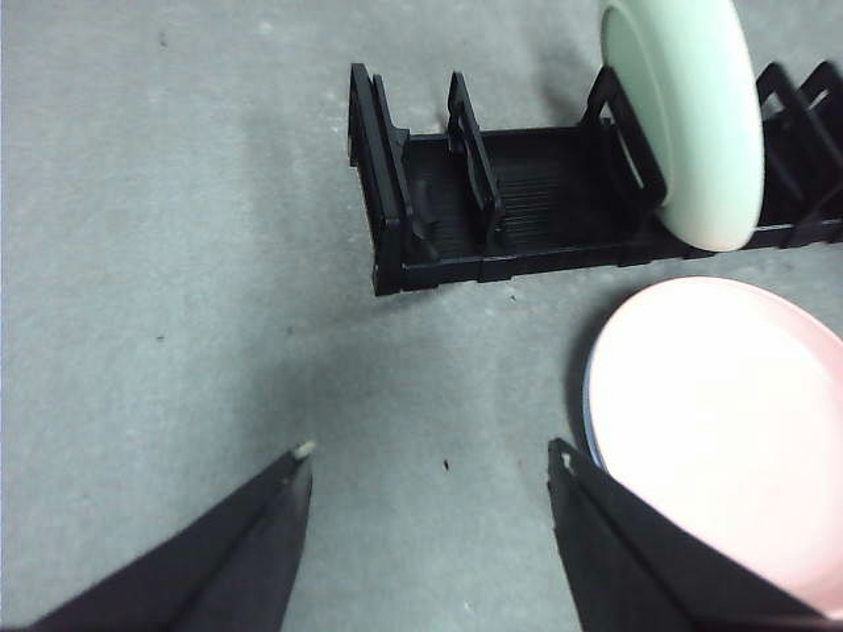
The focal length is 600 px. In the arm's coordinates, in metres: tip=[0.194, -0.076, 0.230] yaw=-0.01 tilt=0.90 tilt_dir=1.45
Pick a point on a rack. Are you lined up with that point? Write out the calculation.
Rack: pixel (527, 198)
Where the gripper would land if lowered vertically: (378, 589)
Error right in the picture ≈ 0.094 m
Error up in the picture ≈ 0.254 m
Picture right, in the arm's axes = (cos(yaw), sin(yaw)) = (cos(-0.01), sin(-0.01)) = (1.000, -0.010)
Picture up, in the arm's axes = (-sin(yaw), cos(yaw)) = (0.010, 1.000)
Move = error right × picture right + error up × picture up = 0.094 × (1.000, -0.010) + 0.254 × (0.010, 1.000) = (0.097, 0.253) m
Goal = tip + move = (0.194, -0.076) + (0.097, 0.253) = (0.291, 0.177) m
Distance to move = √(0.097² + 0.253²) = 0.271 m
Lined up (within 0.02 m)? 0.271 ≥ 0.02, so no
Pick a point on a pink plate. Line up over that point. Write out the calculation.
Pink plate: pixel (723, 420)
Where the gripper would land if lowered vertically: (378, 589)
Error right in the picture ≈ 0.210 m
Error up in the picture ≈ 0.097 m
Picture right, in the arm's axes = (cos(yaw), sin(yaw)) = (cos(-0.01), sin(-0.01)) = (1.000, -0.010)
Picture up, in the arm's axes = (-sin(yaw), cos(yaw)) = (0.010, 1.000)
Move = error right × picture right + error up × picture up = 0.210 × (1.000, -0.010) + 0.097 × (0.010, 1.000) = (0.211, 0.095) m
Goal = tip + move = (0.194, -0.076) + (0.211, 0.095) = (0.405, 0.019) m
Distance to move = √(0.211² + 0.095²) = 0.231 m
Lined up already (within 0.02 m)? 0.231 ≥ 0.02, so no
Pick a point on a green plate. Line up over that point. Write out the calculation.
Green plate: pixel (686, 111)
Where the gripper would land if lowered vertically: (378, 589)
Error right in the picture ≈ 0.128 m
Error up in the picture ≈ 0.189 m
Picture right, in the arm's axes = (cos(yaw), sin(yaw)) = (cos(-0.01), sin(-0.01)) = (1.000, -0.010)
Picture up, in the arm's axes = (-sin(yaw), cos(yaw)) = (0.010, 1.000)
Move = error right × picture right + error up × picture up = 0.128 × (1.000, -0.010) + 0.189 × (0.010, 1.000) = (0.130, 0.188) m
Goal = tip + move = (0.194, -0.076) + (0.130, 0.188) = (0.324, 0.112) m
Distance to move = √(0.130² + 0.188²) = 0.229 m
Lined up already (within 0.02 m)? 0.229 ≥ 0.02, so no
